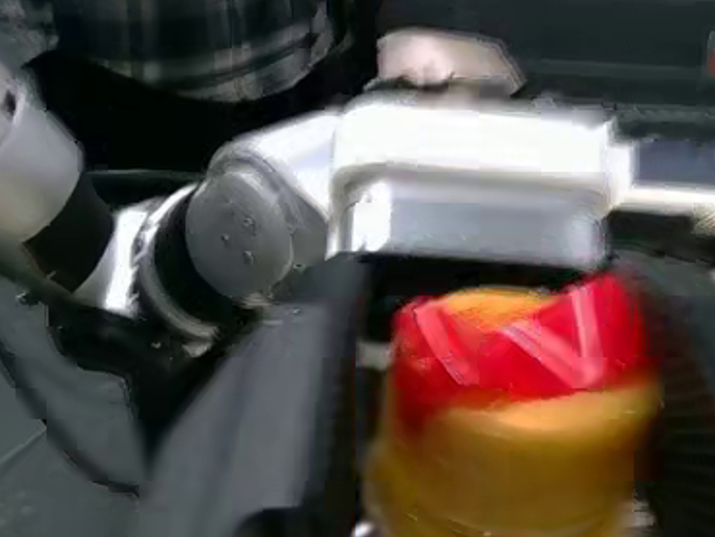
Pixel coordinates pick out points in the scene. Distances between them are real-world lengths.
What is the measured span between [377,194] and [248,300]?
0.175 m

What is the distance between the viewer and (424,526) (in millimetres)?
87

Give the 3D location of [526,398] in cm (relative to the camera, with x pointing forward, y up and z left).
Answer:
(8.1, -1.4, -1.8)

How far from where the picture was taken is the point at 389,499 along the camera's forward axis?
9.1cm

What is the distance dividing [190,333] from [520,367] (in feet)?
0.804

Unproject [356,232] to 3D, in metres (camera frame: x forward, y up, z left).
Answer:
(0.114, 0.005, 0.000)

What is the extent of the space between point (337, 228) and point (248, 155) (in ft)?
0.454

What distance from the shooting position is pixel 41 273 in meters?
0.314

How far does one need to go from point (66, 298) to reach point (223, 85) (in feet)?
1.959

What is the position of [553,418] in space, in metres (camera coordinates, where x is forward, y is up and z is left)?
(0.080, -0.016, -0.021)

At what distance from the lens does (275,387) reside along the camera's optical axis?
69mm

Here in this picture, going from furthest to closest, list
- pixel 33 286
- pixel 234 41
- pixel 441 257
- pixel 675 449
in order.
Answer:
pixel 234 41
pixel 33 286
pixel 441 257
pixel 675 449

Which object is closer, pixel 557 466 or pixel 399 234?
pixel 557 466

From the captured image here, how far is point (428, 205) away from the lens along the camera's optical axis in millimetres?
111

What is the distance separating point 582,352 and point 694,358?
15mm

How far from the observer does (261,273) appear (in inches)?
10.40

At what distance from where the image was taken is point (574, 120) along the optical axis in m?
0.112

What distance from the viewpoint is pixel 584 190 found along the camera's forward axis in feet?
0.359

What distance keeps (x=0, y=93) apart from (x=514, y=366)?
0.265m

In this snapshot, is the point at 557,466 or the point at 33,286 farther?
the point at 33,286

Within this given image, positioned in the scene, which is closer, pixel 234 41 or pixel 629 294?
pixel 629 294

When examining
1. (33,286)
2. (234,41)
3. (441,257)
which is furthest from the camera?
(234,41)

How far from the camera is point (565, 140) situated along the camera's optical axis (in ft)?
0.362
